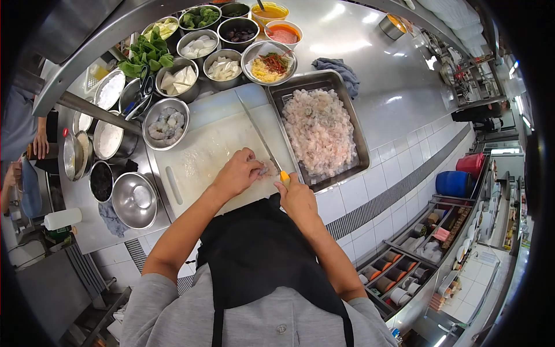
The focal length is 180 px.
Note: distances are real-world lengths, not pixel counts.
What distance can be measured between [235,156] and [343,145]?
34.4 cm

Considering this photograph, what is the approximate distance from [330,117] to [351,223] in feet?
5.342

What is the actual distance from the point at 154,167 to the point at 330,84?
68.9 centimetres

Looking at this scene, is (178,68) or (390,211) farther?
(390,211)

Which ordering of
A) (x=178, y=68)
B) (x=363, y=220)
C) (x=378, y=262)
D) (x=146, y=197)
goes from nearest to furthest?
(x=178, y=68)
(x=146, y=197)
(x=378, y=262)
(x=363, y=220)

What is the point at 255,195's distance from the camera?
508 mm

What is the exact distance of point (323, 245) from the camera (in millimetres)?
363

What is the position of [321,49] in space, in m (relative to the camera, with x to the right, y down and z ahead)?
(0.422, -1.031, 1.136)

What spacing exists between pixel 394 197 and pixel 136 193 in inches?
96.10

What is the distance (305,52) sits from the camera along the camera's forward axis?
1293mm

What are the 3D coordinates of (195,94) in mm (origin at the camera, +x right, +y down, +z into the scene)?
(-241, -264, 496)

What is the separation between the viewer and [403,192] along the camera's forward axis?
1869 millimetres

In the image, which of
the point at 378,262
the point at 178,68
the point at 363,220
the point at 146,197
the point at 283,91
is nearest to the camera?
the point at 178,68

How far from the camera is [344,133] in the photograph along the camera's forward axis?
564 mm

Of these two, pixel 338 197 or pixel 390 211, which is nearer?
pixel 338 197

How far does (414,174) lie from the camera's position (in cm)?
185.7

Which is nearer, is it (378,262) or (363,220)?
(378,262)

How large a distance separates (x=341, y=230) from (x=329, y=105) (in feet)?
5.390

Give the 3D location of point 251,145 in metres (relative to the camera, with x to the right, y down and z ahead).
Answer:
(-0.051, -0.089, 0.504)

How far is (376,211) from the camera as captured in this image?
1.785 m

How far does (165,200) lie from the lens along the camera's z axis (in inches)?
19.80

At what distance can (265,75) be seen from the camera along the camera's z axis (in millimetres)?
460

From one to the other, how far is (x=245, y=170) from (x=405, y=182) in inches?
91.74
